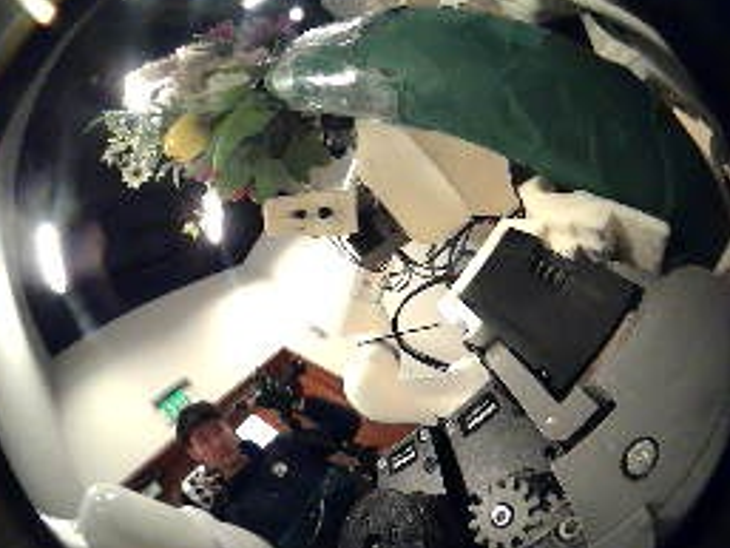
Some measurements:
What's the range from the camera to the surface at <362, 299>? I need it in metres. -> Around 0.435 m.
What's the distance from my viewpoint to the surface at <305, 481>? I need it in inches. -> About 18.6 in.
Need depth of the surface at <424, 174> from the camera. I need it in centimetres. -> Its depth is about 11.2 cm.
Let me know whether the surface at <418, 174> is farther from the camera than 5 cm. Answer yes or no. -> Yes.
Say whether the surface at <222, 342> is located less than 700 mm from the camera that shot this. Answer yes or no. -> No.
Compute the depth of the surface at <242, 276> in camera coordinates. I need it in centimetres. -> 264.1 cm from the camera.
